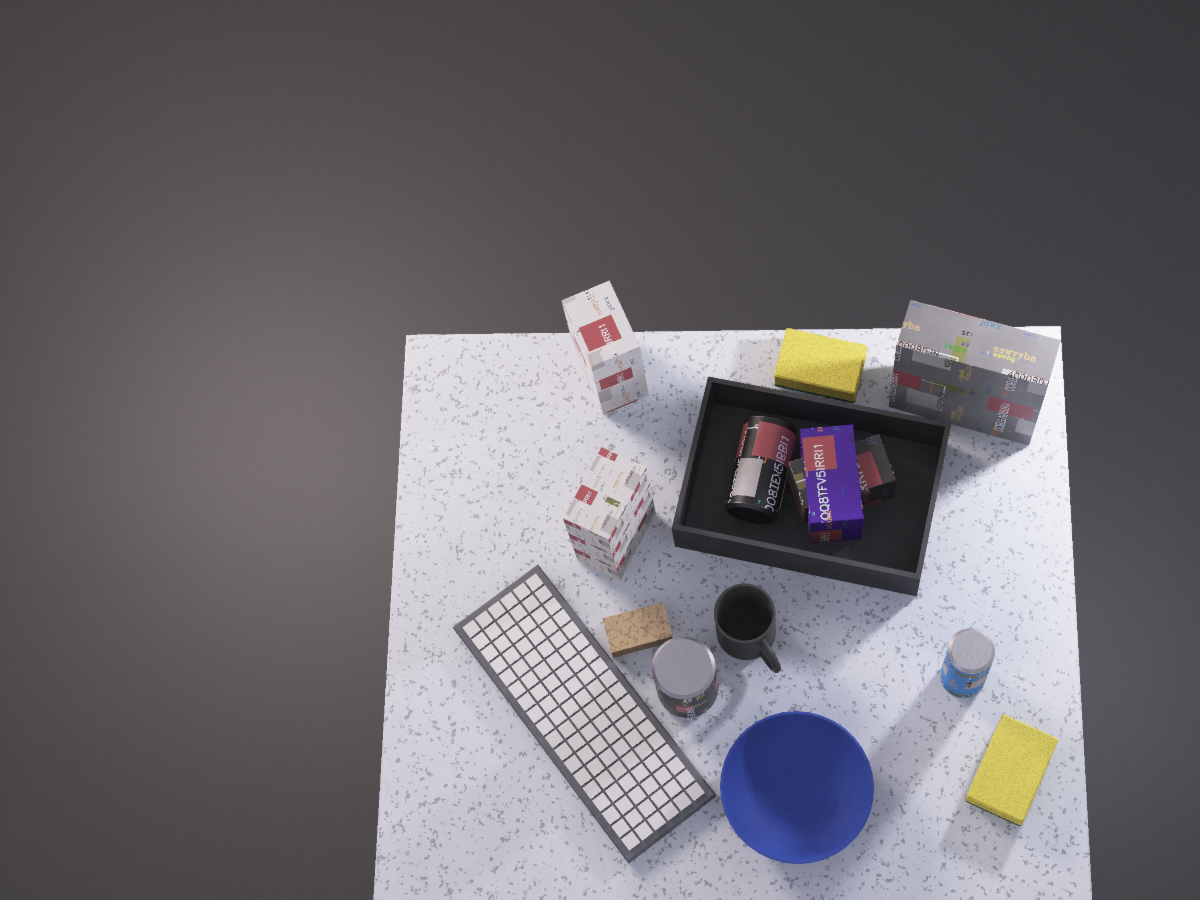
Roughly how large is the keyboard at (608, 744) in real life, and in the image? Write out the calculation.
True size ≈ 35.7 cm
Edge pixels: (496, 595), (672, 829)
Size in the image = √((672 − 496)² + (829 − 595)²) = 293 px
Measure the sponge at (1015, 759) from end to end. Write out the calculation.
True size ≈ 11.1 cm
Edge pixels: (992, 813), (1031, 726)
Size in the image = √((1031 − 992)² + (813 − 726)²) = 95 px
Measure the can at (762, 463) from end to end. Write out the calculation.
True size ≈ 13.1 cm
Edge pixels: (749, 521), (773, 416)
Size in the image = √((773 − 749)² + (521 − 416)²) = 108 px
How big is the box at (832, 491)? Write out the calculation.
True size ≈ 13.6 cm
Edge pixels: (826, 427), (837, 540)
Size in the image = √((837 − 826)² + (540 − 427)²) = 114 px
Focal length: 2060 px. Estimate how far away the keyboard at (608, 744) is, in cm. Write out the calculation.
Distance from the camera = focal length × true size ÷ size in the image = 2060 × 35.7 ÷ 293 = 251.0 cm
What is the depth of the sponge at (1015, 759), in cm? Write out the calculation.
Distance from the camera = focal length × true size ÷ size in the image = 2060 × 11.1 ÷ 95 = 240.7 cm
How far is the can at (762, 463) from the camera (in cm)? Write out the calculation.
Distance from the camera = focal length × true size ÷ size in the image = 2060 × 13.1 ÷ 108 = 249.9 cm
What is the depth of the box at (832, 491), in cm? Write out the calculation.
Distance from the camera = focal length × true size ÷ size in the image = 2060 × 13.6 ÷ 114 = 245.8 cm
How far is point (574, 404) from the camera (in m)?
2.615
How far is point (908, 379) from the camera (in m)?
2.471
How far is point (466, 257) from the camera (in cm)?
361.7
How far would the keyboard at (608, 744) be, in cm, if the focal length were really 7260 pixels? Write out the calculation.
Distance from the camera = focal length × true size ÷ size in the image = 7260 × 35.7 ÷ 293 = 884.6 cm
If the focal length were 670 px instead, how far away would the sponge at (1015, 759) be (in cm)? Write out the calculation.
Distance from the camera = focal length × true size ÷ size in the image = 670 × 11.1 ÷ 95 = 78.3 cm
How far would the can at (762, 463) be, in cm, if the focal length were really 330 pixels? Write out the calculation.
Distance from the camera = focal length × true size ÷ size in the image = 330 × 13.1 ÷ 108 = 40.0 cm
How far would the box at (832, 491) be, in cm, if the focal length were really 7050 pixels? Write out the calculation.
Distance from the camera = focal length × true size ÷ size in the image = 7050 × 13.6 ÷ 114 = 841.1 cm
